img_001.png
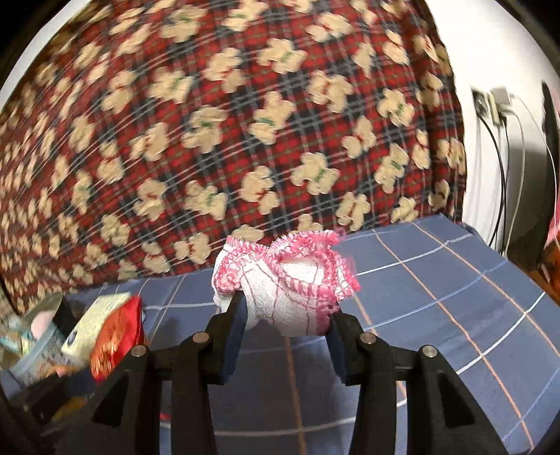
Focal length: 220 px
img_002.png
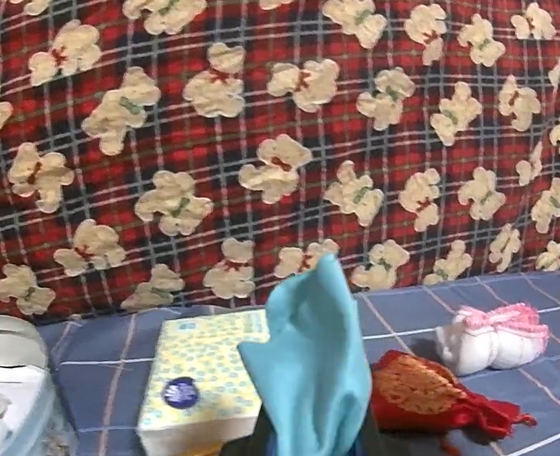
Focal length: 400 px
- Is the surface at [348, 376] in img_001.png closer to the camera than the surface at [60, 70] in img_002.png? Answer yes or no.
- Yes.
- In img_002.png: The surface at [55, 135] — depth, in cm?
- About 34.1 cm.
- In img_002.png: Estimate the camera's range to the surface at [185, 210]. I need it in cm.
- About 40.2 cm.
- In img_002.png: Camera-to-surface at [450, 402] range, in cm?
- About 23.2 cm.
